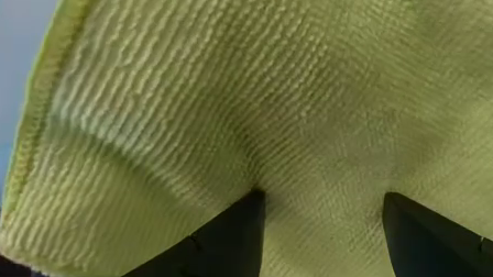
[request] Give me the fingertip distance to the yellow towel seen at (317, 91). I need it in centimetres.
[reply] About 3.8 centimetres
